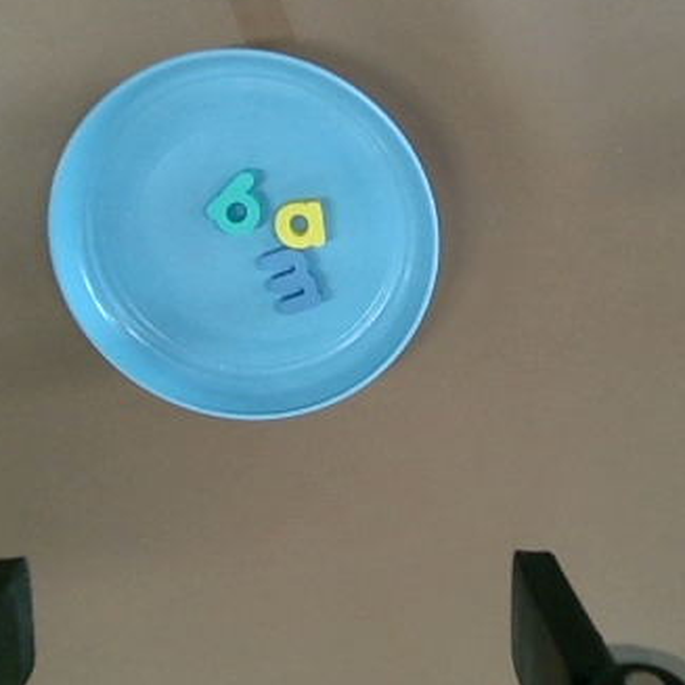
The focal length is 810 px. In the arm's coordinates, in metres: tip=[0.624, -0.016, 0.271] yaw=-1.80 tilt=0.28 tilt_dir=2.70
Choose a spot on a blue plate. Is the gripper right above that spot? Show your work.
Blue plate: at (164, 285)
Where the gripper would land: (337, 195)
Gap right in the image ~ -0.094 m
Gap up in the image ~ -0.050 m
Image right, in the arm's axes = (cos(yaw), sin(yaw)) = (cos(-1.80), sin(-1.80)) = (-0.227, -0.974)
Image up, in the arm's axes = (-sin(yaw), cos(yaw)) = (0.974, -0.227)
Move = gap right * image right + gap up * image up = -0.094 * (-0.227, -0.974) + (-0.050) * (0.974, -0.227) = (-0.027, 0.103) m
Goal = tip + move = (0.624, -0.016) + (-0.027, 0.103) = (0.597, 0.087) m
Distance to move = sqrt((-0.027)**2 + 0.103**2) = 0.106 m
Lined up (within 0.02 m)? 0.106 >= 0.02, so no
